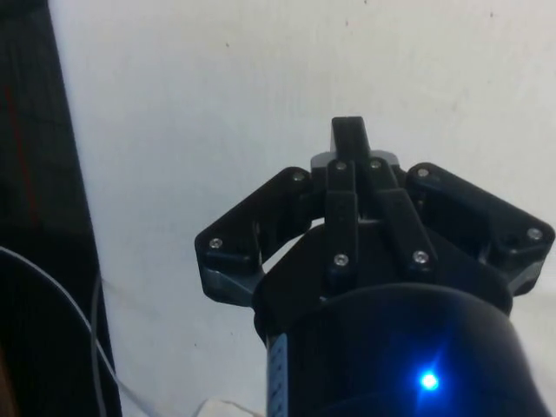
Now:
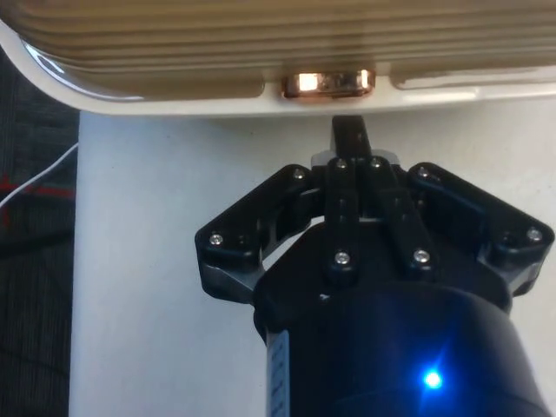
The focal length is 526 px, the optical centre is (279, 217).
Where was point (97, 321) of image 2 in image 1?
[83, 68]
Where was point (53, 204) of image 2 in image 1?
out of view
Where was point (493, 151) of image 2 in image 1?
out of view
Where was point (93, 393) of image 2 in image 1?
[92, 125]
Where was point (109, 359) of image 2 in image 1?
[99, 98]
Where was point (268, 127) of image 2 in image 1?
out of view
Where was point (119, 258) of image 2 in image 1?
[88, 13]
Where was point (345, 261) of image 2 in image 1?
moved
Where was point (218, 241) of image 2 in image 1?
moved
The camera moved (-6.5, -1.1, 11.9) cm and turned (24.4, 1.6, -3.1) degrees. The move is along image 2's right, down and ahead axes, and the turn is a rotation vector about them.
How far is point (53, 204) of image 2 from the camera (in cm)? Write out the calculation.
Match in image 1: out of view, so can't triangulate
Depth ≈ 125.1 cm
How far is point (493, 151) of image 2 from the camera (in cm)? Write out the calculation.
Match in image 1: out of view, so can't triangulate
Depth ≈ 38.9 cm
